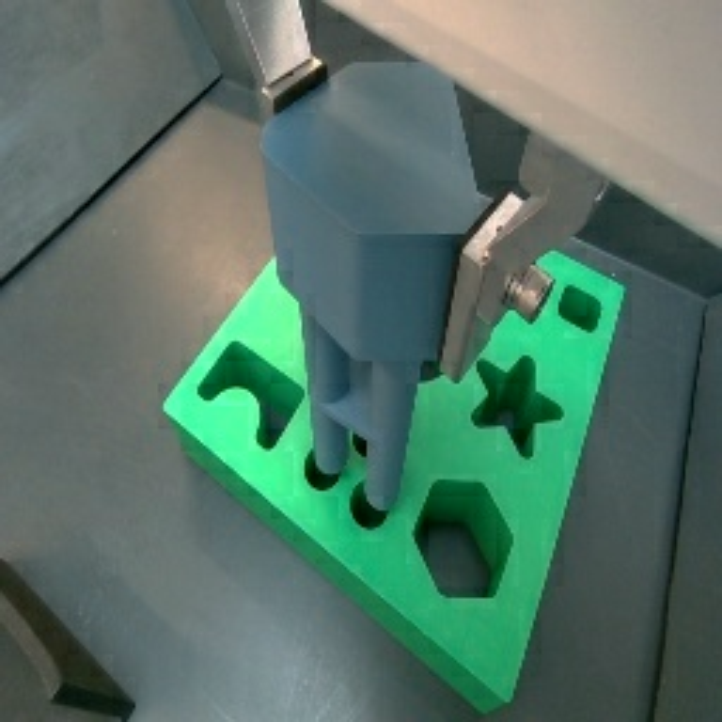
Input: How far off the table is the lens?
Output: 29.0cm.
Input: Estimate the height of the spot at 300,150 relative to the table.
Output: 20.8cm.
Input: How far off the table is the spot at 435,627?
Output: 4.9cm.
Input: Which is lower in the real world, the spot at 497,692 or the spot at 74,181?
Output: The spot at 74,181.
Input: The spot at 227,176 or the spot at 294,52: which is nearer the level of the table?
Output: The spot at 227,176.
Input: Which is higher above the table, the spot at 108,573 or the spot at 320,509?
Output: The spot at 320,509.
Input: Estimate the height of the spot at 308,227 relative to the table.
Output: 19.8cm.
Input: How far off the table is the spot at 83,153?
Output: 2.4cm.
